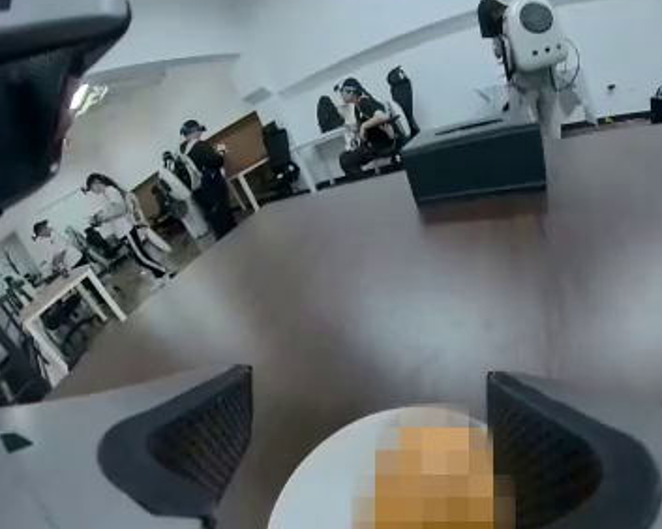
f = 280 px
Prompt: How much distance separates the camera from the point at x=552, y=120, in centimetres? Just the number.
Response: 153.5

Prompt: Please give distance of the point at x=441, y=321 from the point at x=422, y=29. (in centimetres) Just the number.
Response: 374.5

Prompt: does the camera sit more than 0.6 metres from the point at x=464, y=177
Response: No

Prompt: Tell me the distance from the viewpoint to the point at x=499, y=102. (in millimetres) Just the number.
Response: 1978

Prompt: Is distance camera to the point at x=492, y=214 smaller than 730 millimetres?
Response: Yes

